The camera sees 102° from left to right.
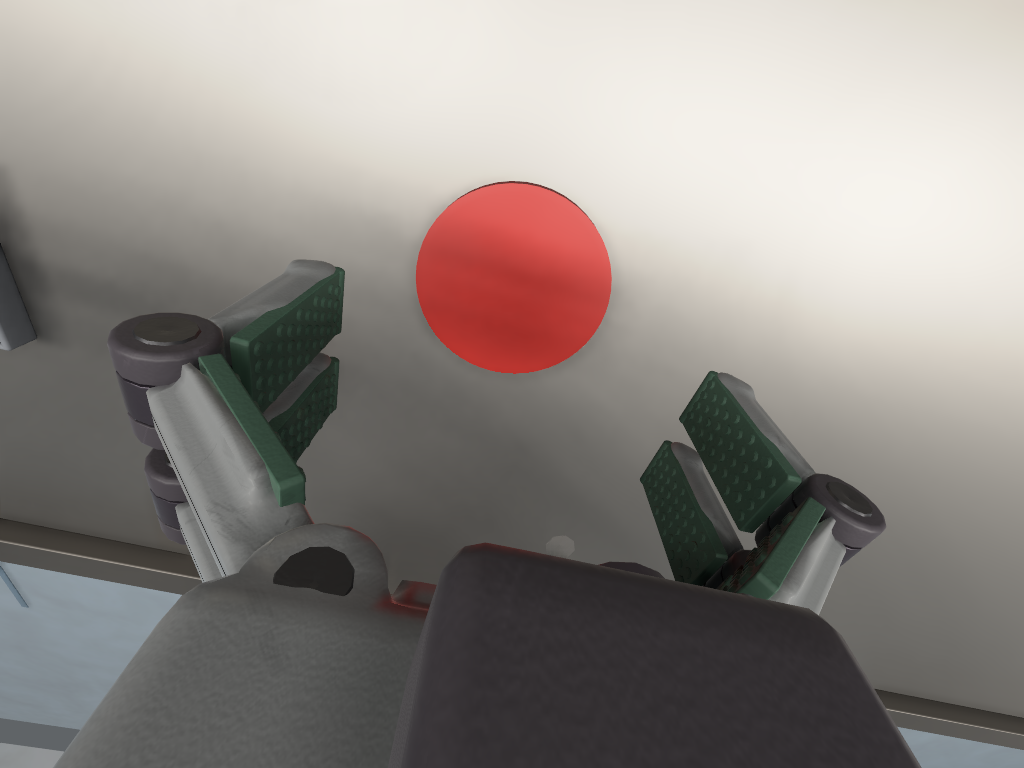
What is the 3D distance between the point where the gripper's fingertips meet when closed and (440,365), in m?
0.13

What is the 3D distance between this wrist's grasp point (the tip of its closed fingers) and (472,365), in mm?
124

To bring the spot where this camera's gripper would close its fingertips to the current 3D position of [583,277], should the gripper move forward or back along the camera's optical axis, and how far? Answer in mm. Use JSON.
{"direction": "forward", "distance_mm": 79}

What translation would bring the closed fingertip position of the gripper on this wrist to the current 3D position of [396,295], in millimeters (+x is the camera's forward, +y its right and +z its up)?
(98, -66, 52)

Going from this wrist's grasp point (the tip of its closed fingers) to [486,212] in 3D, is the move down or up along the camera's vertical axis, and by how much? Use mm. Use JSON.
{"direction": "up", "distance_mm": 84}

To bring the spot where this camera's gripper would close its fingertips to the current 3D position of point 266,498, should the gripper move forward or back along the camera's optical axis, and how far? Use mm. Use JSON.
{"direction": "back", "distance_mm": 80}

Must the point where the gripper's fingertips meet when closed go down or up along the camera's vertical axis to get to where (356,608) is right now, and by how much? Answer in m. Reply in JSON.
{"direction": "down", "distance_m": 0.022}

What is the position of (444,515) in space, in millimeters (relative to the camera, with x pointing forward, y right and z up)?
(335, -55, -106)

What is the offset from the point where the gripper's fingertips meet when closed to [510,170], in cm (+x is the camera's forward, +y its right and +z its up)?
(6.1, -0.2, 10.3)

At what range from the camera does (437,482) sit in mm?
314

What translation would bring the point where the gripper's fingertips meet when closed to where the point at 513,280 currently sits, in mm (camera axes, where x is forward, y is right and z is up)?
(81, 0, 56)

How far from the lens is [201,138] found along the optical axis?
0.20m

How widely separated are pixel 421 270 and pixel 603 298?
0.320 ft

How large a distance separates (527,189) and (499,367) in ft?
0.32

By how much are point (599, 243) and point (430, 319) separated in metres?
0.10

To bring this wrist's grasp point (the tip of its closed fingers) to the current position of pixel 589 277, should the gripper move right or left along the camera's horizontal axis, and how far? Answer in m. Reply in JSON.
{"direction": "right", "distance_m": 0.039}

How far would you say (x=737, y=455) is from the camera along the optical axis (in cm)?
10.9

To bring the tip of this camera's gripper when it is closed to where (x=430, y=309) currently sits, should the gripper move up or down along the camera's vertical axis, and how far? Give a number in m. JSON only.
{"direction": "up", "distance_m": 0.043}

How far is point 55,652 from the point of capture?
2.29 m

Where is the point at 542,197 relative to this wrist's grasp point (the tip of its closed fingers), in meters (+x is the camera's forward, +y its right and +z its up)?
(0.059, 0.014, 0.090)
